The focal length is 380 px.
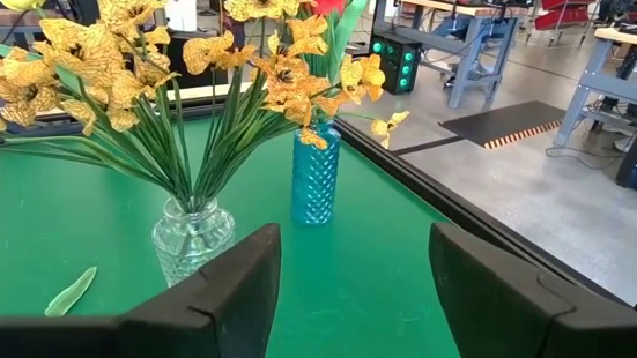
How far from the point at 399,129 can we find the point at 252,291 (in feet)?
10.061

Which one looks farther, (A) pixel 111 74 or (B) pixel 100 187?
(B) pixel 100 187

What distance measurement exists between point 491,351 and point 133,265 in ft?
1.350

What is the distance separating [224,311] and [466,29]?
13.000 ft

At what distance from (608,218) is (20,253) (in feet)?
9.008

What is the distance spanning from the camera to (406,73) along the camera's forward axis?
3777 millimetres

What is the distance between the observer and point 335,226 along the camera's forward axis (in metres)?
0.490

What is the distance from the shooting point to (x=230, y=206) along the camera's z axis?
51.0 cm

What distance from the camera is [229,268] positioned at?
7.4 cm

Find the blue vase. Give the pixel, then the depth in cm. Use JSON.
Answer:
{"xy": [315, 178], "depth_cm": 44.8}

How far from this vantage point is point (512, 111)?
3577 mm

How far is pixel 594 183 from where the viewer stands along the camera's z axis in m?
2.568

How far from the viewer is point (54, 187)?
51.8 cm

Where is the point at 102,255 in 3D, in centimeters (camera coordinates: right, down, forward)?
(-24.0, 8.5, 41.5)

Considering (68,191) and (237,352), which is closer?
(237,352)

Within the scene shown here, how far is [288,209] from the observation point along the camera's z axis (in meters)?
0.514

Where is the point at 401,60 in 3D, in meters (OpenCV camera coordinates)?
(0.822, -1.170, 3.692)

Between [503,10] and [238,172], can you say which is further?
[503,10]
